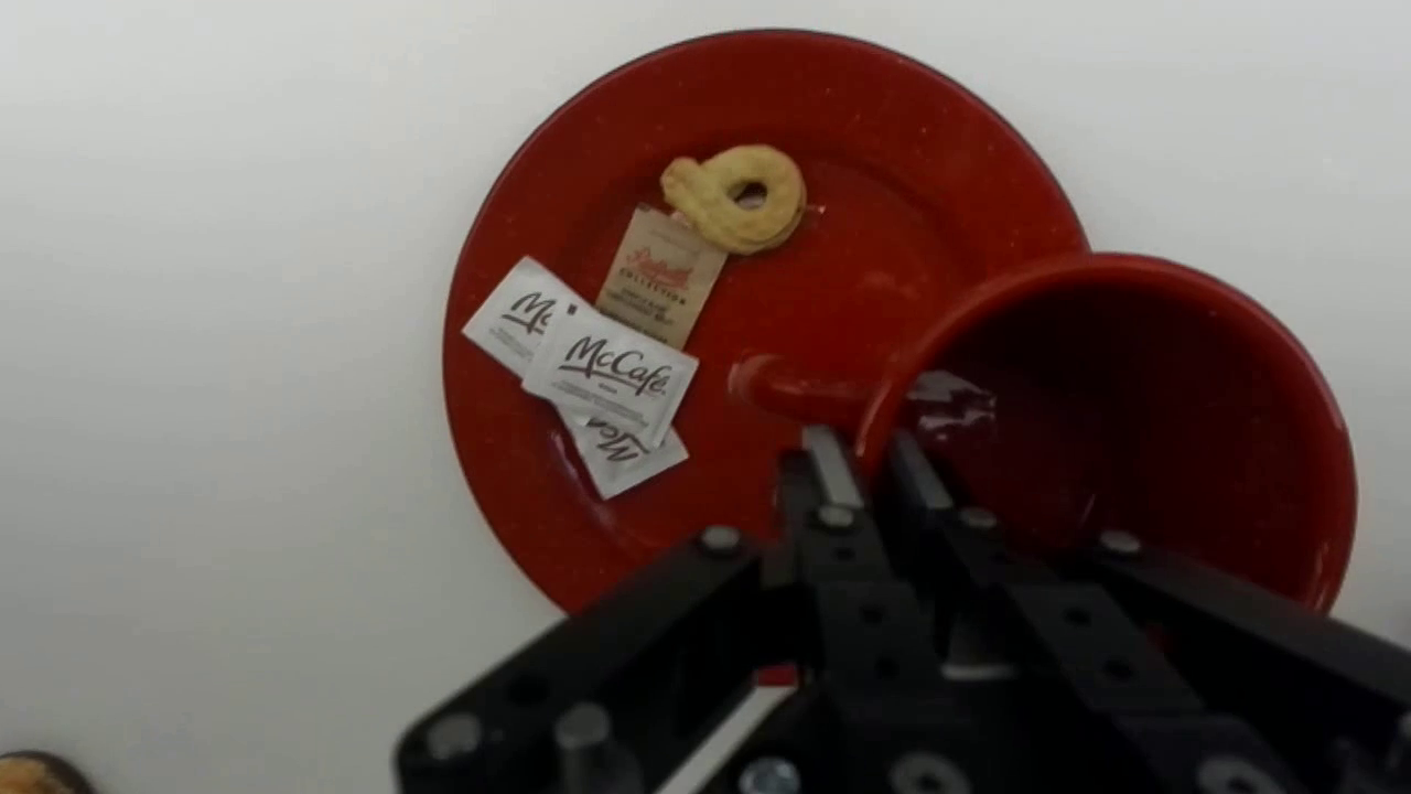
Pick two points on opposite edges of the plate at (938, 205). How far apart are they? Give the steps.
Physical size: about 24.6 cm
Edges: (474, 495), (938, 74)
Size in the image = sqrt((938 - 474)^2 + (495 - 74)^2) = 627 px
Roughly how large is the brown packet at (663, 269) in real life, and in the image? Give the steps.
Physical size: about 4.7 cm
Edges: (634, 329), (685, 225)
Size in the image = sqrt((685 - 634)^2 + (329 - 225)^2) = 116 px
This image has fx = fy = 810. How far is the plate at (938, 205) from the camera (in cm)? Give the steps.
Depth = focal length * physical size / size in the image = 810 * 24.6 / 627 = 31.8 cm
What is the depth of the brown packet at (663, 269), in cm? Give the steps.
Depth = focal length * physical size / size in the image = 810 * 4.7 / 116 = 32.8 cm
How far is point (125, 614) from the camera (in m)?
0.399
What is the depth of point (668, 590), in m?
0.110
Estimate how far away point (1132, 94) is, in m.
0.296
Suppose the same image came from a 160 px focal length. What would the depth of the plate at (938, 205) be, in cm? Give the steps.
Depth = focal length * physical size / size in the image = 160 * 24.6 / 627 = 6.3 cm
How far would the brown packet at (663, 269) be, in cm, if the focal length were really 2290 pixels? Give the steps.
Depth = focal length * physical size / size in the image = 2290 * 4.7 / 116 = 92.8 cm
